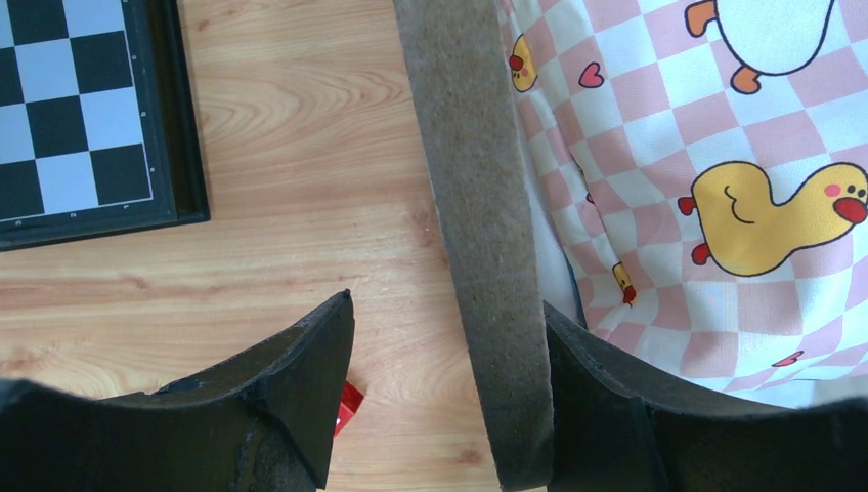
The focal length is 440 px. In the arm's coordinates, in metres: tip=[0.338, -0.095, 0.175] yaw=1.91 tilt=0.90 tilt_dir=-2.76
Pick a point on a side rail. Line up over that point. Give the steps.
Side rail: pixel (481, 226)
Spot straight below the gripper: (450, 277)
Gap right in the picture ≈ 0.012 m
Gap up in the picture ≈ 0.021 m
Picture right, in the arm's axes = (cos(yaw), sin(yaw)) = (cos(1.91), sin(1.91)) = (-0.333, 0.943)
Picture up, in the arm's axes = (-sin(yaw), cos(yaw)) = (-0.943, -0.333)
Move = gap right × picture right + gap up × picture up = 0.012 × (-0.333, 0.943) + 0.021 × (-0.943, -0.333) = (-0.024, 0.004) m
Goal = tip + move = (0.338, -0.095) + (-0.024, 0.004) = (0.314, -0.091) m
Distance to move = √((-0.024)² + 0.004²) = 0.024 m
Lined up before the move (within 0.02 m)? 0.024 ≥ 0.02, so no
